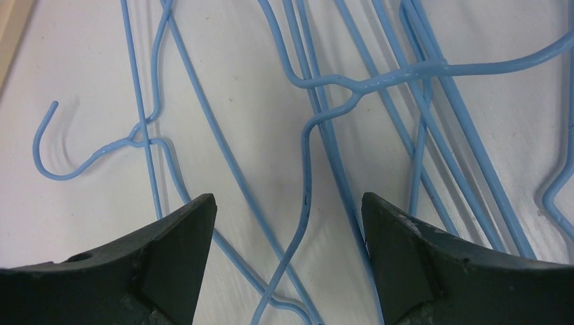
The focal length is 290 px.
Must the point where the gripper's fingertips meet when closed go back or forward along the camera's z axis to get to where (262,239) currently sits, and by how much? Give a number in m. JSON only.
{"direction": "forward", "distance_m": 0.023}

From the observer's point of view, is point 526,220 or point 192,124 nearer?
point 526,220

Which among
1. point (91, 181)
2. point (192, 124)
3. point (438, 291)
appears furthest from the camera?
point (91, 181)

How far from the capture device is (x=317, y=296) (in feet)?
0.530

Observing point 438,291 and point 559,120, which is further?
point 559,120

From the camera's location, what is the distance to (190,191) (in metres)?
0.190

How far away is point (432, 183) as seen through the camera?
144mm

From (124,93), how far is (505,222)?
24.5 centimetres

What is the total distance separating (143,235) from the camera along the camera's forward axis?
0.092 m

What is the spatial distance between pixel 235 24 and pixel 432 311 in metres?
0.178

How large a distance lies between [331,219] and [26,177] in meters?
0.257

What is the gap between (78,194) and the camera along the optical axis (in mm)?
222

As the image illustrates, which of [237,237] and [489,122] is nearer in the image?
[489,122]

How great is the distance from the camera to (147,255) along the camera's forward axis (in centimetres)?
7.9

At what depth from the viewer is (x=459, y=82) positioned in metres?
0.141

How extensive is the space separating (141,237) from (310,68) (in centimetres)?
12.1

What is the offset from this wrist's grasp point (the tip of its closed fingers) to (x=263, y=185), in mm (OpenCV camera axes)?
(-14, -5, 24)

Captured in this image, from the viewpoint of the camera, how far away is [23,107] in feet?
0.806

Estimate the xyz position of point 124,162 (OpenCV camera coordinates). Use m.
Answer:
(-0.119, -0.001, 0.208)

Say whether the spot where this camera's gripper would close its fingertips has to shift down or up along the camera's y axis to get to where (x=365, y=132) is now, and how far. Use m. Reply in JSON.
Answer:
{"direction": "up", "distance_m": 0.035}

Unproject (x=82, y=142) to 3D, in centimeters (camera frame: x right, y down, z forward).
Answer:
(-16.1, -1.6, 22.3)

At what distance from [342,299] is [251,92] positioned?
12.9 centimetres

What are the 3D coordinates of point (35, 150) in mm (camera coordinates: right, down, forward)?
(-208, -10, 236)

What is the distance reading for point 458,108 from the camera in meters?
0.140

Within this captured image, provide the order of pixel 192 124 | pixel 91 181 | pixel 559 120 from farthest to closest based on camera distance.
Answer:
1. pixel 91 181
2. pixel 192 124
3. pixel 559 120

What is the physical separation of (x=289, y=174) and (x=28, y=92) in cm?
24.3

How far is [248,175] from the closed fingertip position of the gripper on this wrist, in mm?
38
